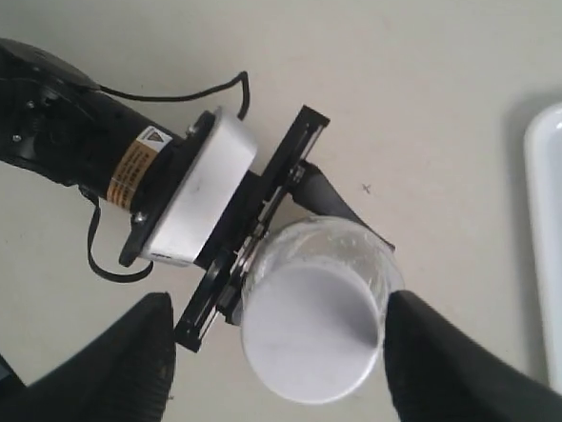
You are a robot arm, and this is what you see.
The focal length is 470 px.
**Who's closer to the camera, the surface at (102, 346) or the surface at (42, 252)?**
The surface at (102, 346)

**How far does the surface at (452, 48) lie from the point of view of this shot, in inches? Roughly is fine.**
Roughly 14 inches

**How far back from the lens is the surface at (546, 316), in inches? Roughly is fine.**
Roughly 13 inches

